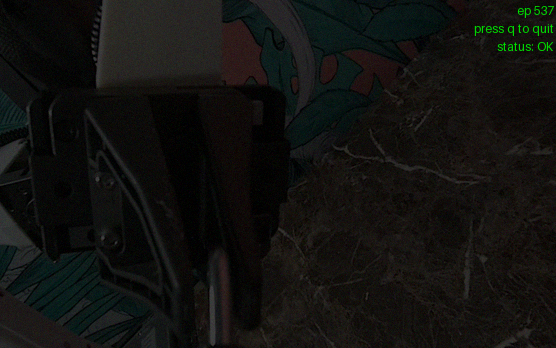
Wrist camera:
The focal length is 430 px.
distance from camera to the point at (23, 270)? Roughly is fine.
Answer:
73 centimetres
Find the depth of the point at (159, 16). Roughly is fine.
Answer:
15 centimetres
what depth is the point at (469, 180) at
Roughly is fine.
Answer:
52 centimetres
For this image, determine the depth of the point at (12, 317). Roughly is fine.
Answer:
40 centimetres
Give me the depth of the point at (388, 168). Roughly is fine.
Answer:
63 centimetres
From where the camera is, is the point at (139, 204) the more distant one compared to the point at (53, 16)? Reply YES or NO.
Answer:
NO
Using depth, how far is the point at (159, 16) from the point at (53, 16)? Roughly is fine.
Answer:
8 centimetres
